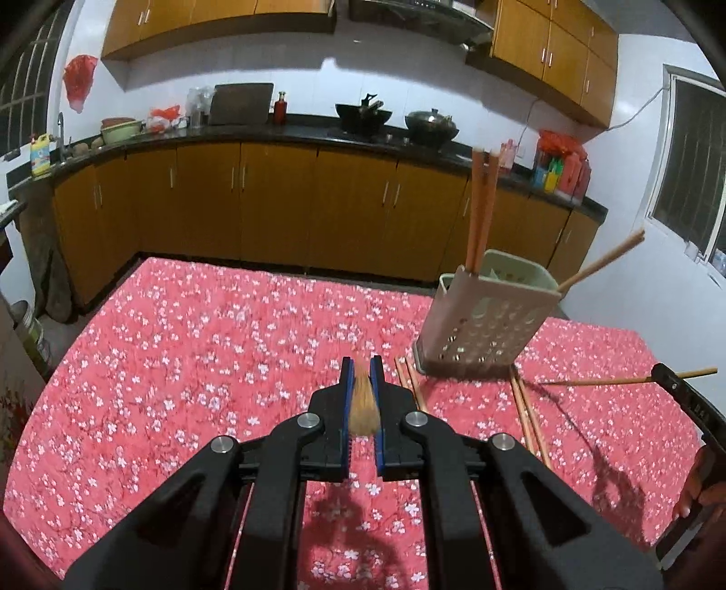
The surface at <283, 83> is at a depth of 135.6 cm.
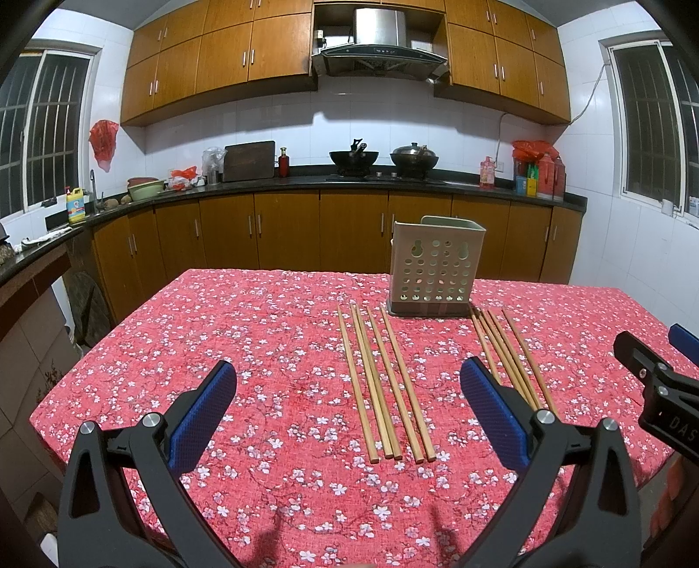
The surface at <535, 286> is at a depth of 52.1 cm.
